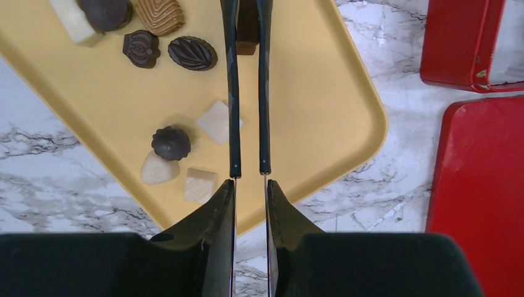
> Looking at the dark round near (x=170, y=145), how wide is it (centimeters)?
2.9 cm
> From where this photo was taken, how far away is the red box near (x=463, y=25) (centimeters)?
17.8 cm
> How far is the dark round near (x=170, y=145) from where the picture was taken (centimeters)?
20.7 cm
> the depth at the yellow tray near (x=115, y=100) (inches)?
8.4 in
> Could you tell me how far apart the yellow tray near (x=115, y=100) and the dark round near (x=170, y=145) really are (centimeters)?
6.0 cm
